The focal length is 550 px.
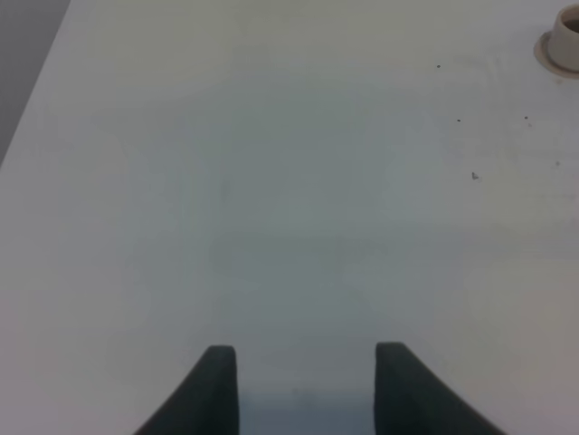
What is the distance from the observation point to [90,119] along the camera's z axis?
0.445 metres

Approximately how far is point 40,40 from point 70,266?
256 mm

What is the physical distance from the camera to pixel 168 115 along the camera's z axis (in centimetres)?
44.2

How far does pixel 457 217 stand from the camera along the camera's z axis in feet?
1.225

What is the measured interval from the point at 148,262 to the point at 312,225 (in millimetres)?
113

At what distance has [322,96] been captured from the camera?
44.5 centimetres

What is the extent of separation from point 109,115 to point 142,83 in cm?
4.1

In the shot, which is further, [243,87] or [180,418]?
[243,87]

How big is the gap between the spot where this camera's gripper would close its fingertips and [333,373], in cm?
20.4

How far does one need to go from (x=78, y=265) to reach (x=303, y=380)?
0.170 m

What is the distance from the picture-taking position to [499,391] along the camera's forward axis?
0.308 m

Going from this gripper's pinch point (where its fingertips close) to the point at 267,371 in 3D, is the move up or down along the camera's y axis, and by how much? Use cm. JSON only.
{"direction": "down", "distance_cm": 5.8}

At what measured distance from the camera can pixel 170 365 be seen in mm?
327

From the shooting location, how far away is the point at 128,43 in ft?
1.623

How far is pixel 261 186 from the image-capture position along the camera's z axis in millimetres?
398

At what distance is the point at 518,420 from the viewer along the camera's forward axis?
29.8 centimetres

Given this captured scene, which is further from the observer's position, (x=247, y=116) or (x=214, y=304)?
(x=247, y=116)

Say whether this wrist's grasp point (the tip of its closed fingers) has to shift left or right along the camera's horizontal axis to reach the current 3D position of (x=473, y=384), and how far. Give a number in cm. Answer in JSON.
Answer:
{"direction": "right", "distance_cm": 9.7}

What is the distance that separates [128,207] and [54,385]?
128 mm

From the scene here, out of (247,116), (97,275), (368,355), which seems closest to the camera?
(368,355)

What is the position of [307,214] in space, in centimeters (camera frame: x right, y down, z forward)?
(0.8, -0.5, 38.2)

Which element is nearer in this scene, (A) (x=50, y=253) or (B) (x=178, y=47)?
(A) (x=50, y=253)

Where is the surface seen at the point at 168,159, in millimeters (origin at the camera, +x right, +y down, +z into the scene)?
(-96, -47, 417)

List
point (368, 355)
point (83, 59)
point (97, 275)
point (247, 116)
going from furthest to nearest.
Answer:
point (83, 59), point (247, 116), point (97, 275), point (368, 355)

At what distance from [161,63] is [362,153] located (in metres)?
0.198

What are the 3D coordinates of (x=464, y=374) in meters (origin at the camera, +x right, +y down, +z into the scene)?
(0.096, 0.087, 0.314)

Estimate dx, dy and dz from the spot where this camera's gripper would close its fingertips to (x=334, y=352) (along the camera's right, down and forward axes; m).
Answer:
(0.020, 0.048, 0.201)
